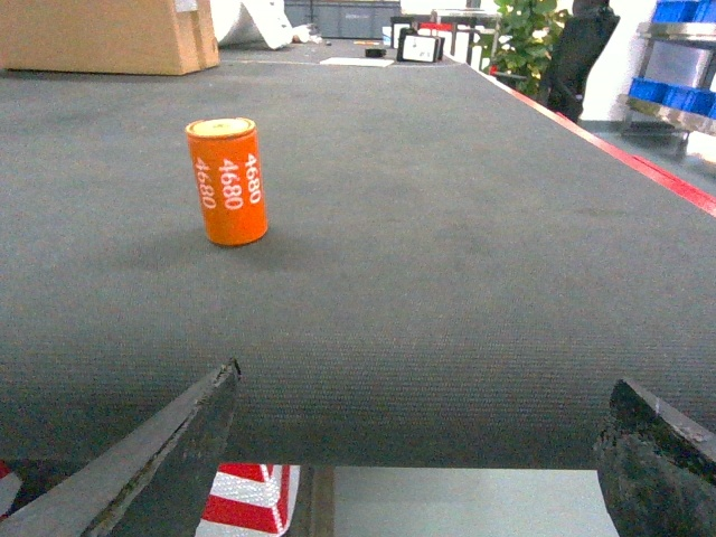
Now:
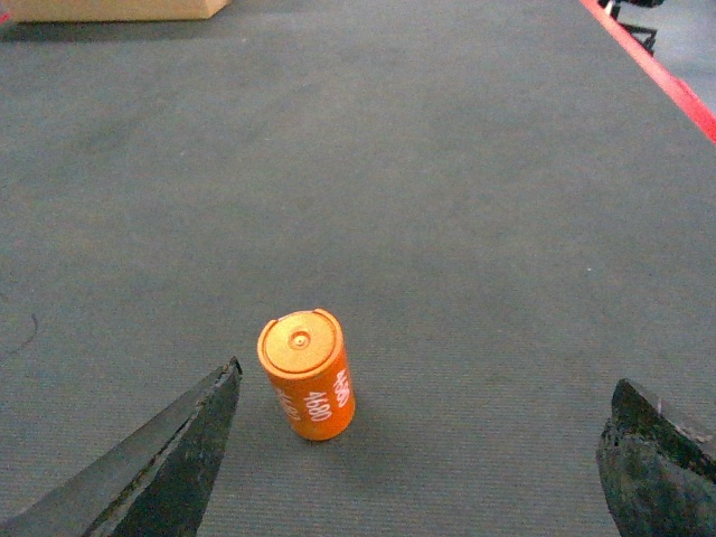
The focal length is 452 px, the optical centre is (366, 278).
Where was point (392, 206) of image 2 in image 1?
[319, 152]
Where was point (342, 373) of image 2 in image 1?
[254, 159]
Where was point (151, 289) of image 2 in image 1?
[98, 182]
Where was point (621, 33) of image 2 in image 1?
[518, 94]
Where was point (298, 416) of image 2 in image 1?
[213, 202]
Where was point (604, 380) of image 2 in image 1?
[477, 221]
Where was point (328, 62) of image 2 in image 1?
[280, 95]
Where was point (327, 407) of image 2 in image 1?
[239, 191]
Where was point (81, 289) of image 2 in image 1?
[32, 182]
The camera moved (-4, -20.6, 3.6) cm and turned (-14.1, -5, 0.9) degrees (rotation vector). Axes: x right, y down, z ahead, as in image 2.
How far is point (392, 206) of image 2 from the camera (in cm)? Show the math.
Same point in image 1: (319, 152)
Lens distortion: small
With the camera's turn undone = (319, 152) rotated by (14.1, 5, -0.9) degrees = (353, 22)
Parallax in y = 22 − 206 = -184 px
Pixels from centre = 22 − 278 = -256 px
Depth = (focal length × move down − pixels from centre × move ahead) ÷ parallax = (452 × (-20.6) − (-256) × 3.6) ÷ (-184) = (-9311.2 − (-921.6)) ÷ (-184) = -8389.6 ÷ (-184) = 45.6 cm
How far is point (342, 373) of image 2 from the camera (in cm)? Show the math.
Same point in image 1: (254, 159)
Lens distortion: small
With the camera's turn undone = (254, 159) rotated by (14.1, 5, -0.9) degrees = (283, 34)
Parallax in y = 34 − 373 = -339 px
Pixels from centre = 34 − 278 = -244 px
Depth = (focal length × move down − pixels from centre × move ahead) ÷ parallax = (452 × (-20.6) − (-244) × 3.6) ÷ (-339) = (-9311.2 − (-878.4)) ÷ (-339) = -8432.8 ÷ (-339) = 24.9 cm
